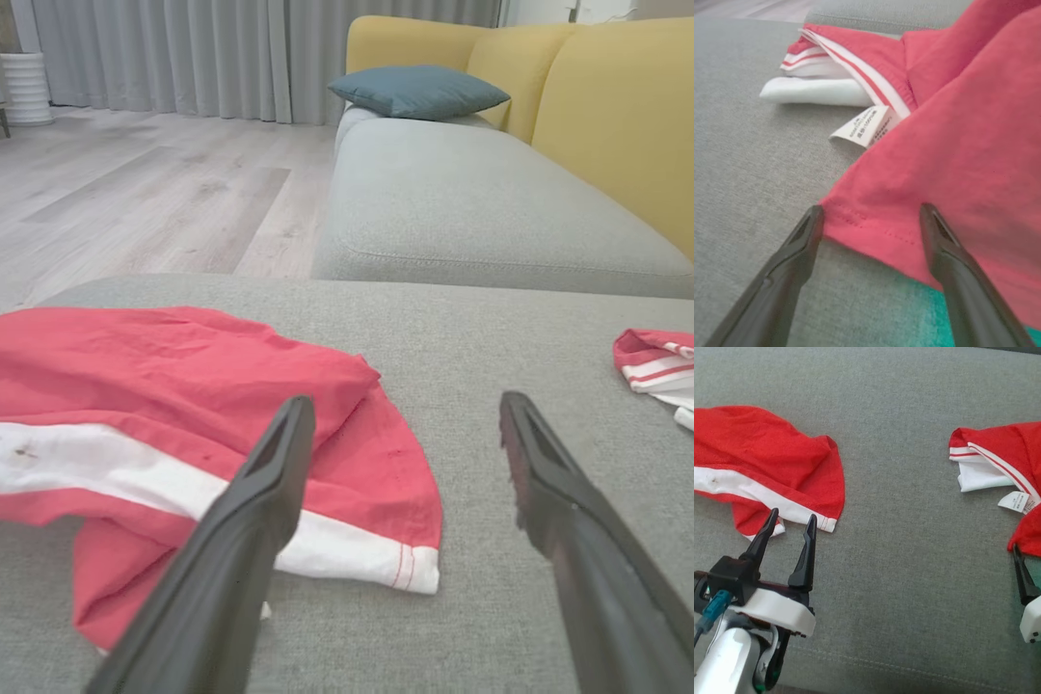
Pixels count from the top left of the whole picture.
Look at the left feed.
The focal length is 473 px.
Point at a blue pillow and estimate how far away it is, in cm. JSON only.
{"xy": [418, 93], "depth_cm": 151.1}
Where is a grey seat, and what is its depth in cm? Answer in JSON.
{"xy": [461, 202], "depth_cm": 71.0}
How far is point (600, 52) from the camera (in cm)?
112.5
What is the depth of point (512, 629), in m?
0.183
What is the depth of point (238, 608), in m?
0.066
